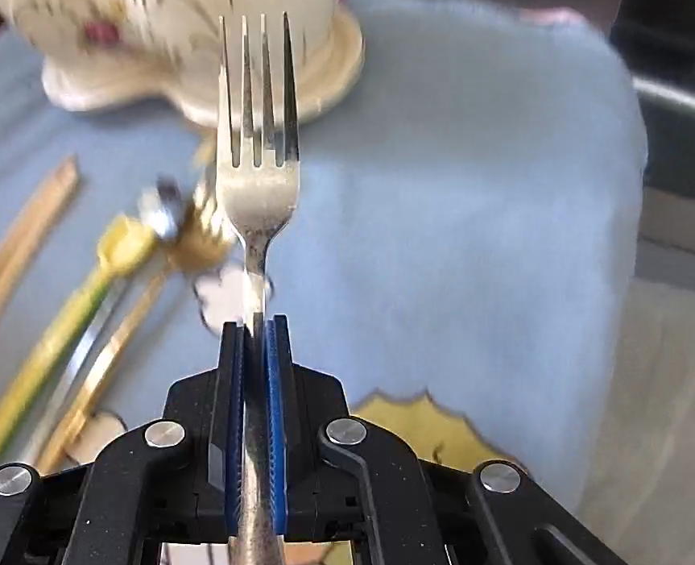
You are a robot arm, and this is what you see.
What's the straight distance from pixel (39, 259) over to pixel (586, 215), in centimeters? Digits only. 24.9
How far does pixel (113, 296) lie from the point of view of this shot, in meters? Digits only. 0.193
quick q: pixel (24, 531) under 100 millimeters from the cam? yes
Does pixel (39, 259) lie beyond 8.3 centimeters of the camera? yes
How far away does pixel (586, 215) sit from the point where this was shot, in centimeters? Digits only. 19.5
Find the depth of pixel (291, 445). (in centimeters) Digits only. 8.1
